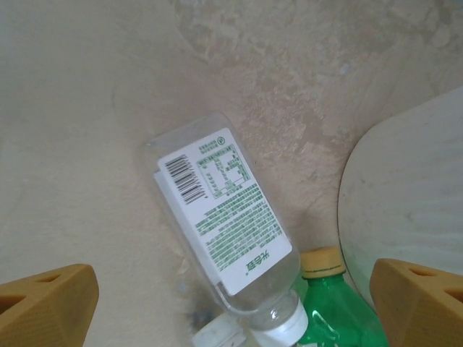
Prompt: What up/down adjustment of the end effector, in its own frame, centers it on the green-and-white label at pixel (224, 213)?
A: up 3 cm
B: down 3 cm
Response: B

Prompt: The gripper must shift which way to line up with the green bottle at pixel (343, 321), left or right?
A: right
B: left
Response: A

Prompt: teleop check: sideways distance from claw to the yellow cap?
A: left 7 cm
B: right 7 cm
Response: B

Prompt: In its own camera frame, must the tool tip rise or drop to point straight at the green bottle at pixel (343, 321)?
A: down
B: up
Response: A

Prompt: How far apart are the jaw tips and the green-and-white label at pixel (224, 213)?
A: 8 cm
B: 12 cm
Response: A

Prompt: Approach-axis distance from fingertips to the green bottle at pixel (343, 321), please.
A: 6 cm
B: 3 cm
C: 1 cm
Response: A

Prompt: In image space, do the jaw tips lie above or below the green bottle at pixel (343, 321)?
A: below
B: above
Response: B

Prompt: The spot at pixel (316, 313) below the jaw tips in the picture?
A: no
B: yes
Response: B

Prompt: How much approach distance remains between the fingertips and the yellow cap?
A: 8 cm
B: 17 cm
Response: A

